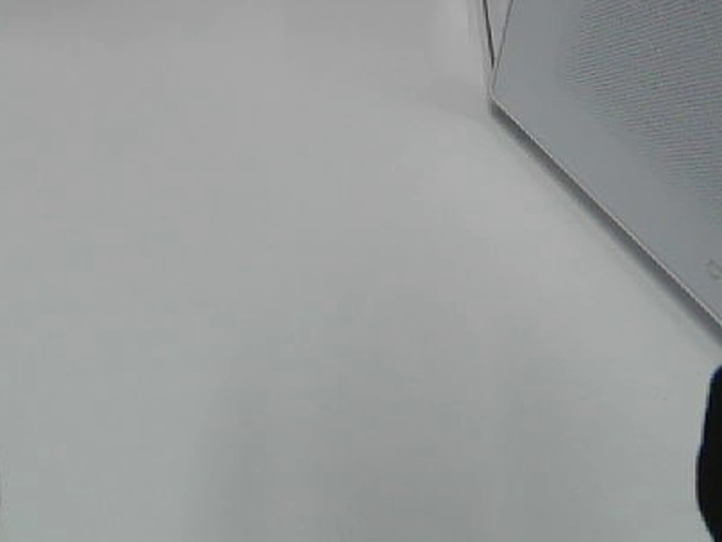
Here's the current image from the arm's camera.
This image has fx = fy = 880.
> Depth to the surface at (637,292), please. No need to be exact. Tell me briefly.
Roughly 45 centimetres.
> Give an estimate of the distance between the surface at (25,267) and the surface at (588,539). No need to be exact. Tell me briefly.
About 30 centimetres, straight-line.
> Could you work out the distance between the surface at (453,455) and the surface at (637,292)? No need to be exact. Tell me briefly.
They're about 13 centimetres apart.
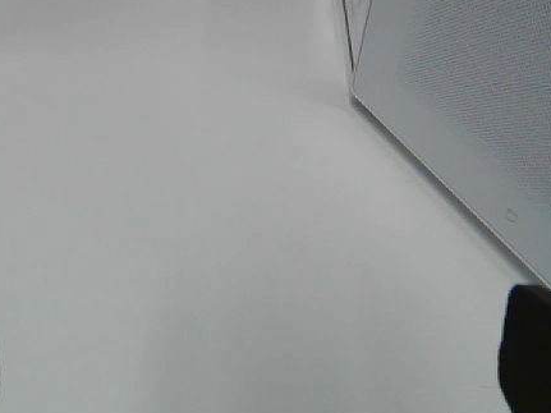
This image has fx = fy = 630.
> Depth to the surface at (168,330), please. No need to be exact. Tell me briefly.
Roughly 39 centimetres.
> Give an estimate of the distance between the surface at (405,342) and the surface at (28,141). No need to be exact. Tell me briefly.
About 32 centimetres, straight-line.
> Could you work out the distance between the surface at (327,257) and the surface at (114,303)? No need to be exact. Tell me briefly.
They're about 14 centimetres apart.
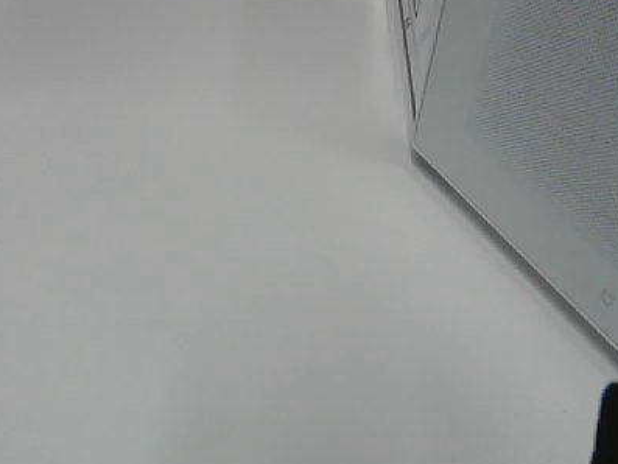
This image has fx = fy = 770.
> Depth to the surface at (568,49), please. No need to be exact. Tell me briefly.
Roughly 40 centimetres.
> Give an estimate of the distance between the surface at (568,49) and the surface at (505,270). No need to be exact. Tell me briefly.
About 15 centimetres, straight-line.
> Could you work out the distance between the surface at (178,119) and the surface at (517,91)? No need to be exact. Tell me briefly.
They're about 26 centimetres apart.
